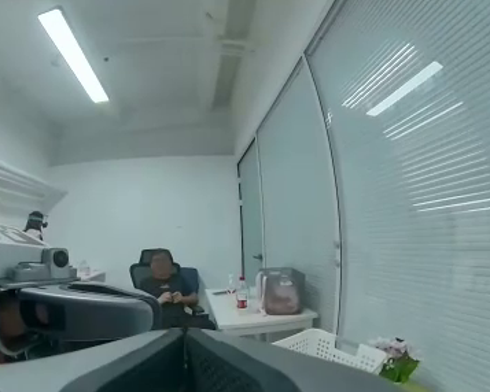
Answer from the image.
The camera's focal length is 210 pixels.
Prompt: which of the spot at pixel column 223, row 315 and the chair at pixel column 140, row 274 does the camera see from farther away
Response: the chair at pixel column 140, row 274

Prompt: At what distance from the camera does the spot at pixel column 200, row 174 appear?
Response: 3.04 m

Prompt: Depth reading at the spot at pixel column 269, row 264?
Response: 1.96 m

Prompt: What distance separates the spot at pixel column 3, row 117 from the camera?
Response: 1.41 m

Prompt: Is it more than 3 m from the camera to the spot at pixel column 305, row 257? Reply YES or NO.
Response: NO

